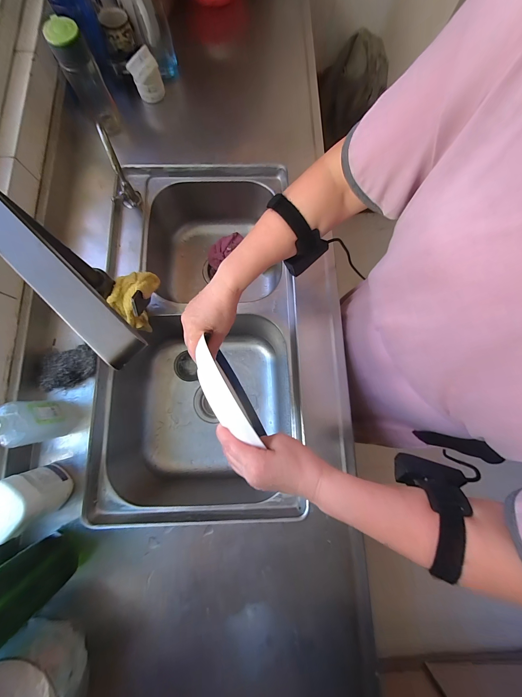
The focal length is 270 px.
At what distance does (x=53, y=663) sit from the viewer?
0.361 m

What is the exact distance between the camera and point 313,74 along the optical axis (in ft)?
2.333

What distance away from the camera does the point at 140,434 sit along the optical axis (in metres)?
0.658

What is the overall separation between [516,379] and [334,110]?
4.117 feet

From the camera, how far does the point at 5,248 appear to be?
19.3cm

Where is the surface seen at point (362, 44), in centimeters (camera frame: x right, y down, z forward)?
(33.7, -101.8, 85.1)

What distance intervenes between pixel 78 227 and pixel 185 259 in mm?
273

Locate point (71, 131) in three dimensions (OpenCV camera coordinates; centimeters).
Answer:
(-45.5, -52.2, 60.9)

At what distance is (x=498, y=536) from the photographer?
0.242 m

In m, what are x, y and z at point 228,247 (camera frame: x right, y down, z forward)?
(-0.093, -0.289, 0.742)

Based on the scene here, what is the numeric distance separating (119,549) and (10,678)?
15.9 cm

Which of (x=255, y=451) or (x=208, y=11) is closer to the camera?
(x=255, y=451)

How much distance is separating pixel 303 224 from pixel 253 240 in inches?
2.70

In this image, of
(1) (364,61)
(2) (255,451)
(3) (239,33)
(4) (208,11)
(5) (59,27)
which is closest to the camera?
(2) (255,451)

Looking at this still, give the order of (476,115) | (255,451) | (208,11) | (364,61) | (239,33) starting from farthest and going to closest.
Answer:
(364,61) → (239,33) → (208,11) → (255,451) → (476,115)

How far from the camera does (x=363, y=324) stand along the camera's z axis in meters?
0.447

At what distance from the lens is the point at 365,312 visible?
43.0 cm

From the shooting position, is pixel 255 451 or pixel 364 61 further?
pixel 364 61

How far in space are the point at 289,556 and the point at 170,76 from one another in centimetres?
104.7

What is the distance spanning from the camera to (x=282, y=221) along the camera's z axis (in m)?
0.337

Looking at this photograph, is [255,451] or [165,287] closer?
[255,451]

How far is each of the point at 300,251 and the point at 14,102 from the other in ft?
2.100

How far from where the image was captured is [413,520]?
27.1cm
